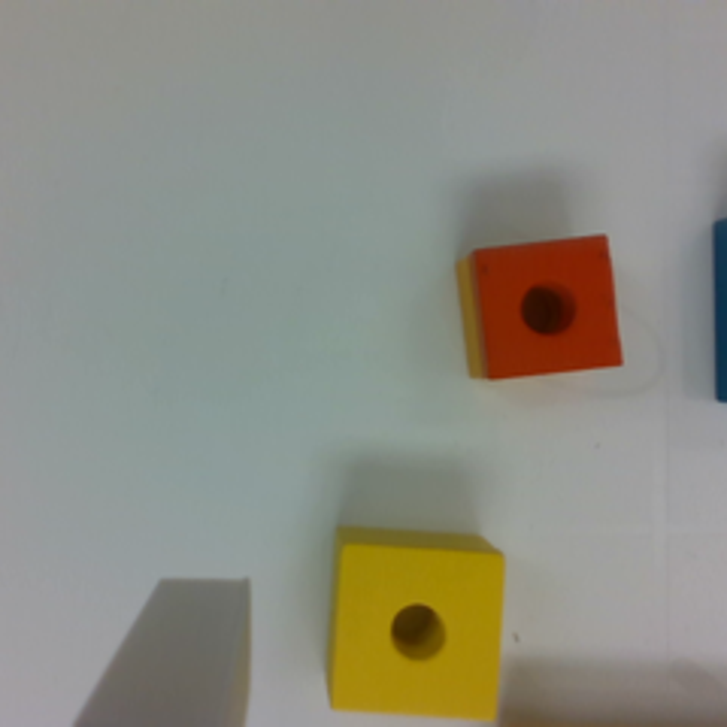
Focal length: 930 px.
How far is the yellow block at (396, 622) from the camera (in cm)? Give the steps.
Real size ≈ 4.9 cm
Endpoints: (335, 618), (498, 629)
Size in pixels = √((498 - 335)² + (629 - 618)²) = 163 px
Depth = focal length · real size / size in pixels = 930 · 4.9 / 163 = 28.0 cm
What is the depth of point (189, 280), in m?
0.307
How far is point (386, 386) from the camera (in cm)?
30.8
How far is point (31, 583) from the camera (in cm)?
30.7
